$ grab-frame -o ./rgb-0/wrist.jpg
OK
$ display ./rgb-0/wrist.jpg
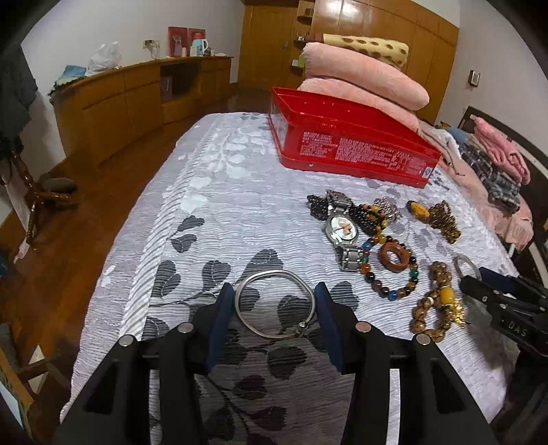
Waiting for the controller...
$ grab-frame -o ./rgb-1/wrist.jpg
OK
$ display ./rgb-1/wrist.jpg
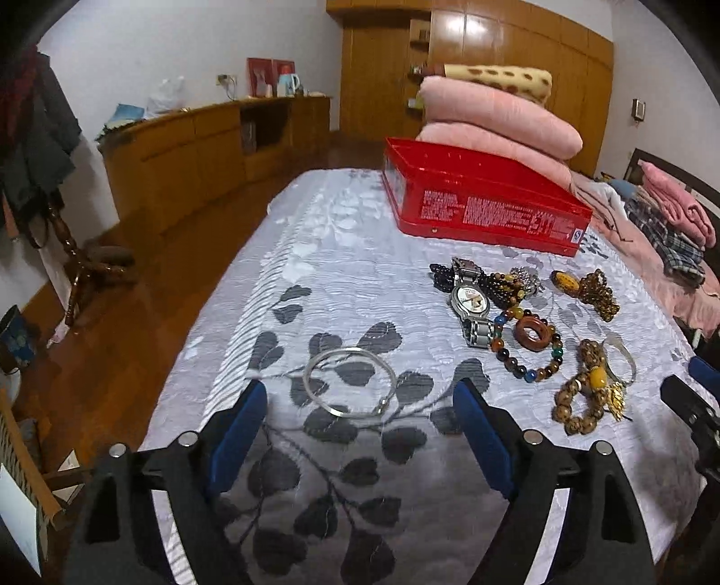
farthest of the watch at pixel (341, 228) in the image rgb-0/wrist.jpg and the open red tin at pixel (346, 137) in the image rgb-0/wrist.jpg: The open red tin
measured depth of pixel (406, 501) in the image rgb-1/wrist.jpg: 9.4 cm
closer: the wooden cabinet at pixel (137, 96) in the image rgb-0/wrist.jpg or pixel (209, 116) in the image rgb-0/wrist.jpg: Pixel (209, 116) in the image rgb-0/wrist.jpg
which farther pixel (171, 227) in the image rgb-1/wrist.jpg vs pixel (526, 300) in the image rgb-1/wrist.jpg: Pixel (171, 227) in the image rgb-1/wrist.jpg
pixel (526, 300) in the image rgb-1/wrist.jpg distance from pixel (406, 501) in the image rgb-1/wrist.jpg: 18.1 cm
